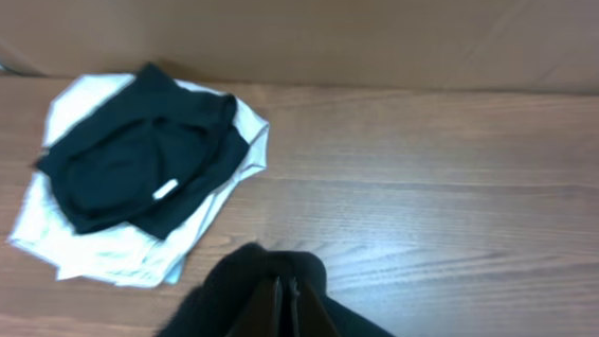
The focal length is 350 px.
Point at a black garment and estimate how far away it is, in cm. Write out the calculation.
Location: (160, 136)
Opposite edges: (72, 223), (218, 95)
Span in the image = √((218 - 72)² + (223 - 95)²) = 194 px
Actual span ≈ 22.3 cm
Depth = focal length · actual span / span in the image = 350 · 22.3 / 194 = 40.2 cm
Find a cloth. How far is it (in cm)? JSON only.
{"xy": [120, 256], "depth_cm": 39.8}
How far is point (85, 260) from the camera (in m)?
0.41
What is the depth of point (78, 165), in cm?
39.8
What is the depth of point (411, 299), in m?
0.44
